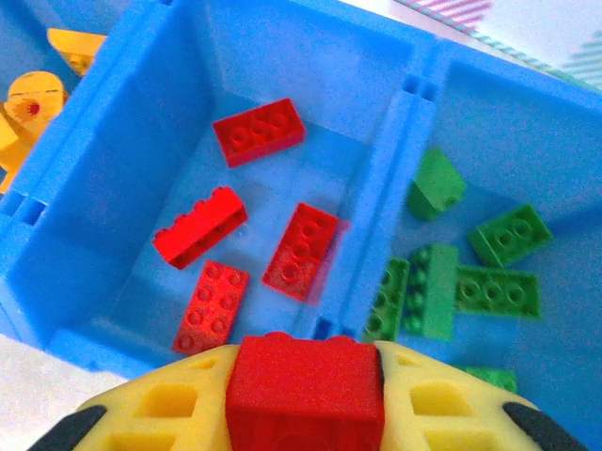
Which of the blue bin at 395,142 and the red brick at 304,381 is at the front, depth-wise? The red brick.
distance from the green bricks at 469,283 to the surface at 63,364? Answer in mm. 289 millimeters.
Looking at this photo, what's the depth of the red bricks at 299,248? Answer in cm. 25.8 centimeters.
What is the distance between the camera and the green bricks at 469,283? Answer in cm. 25.7 centimeters.
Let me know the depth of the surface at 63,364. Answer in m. 0.255 meters.
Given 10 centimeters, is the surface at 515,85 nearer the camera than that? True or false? False.
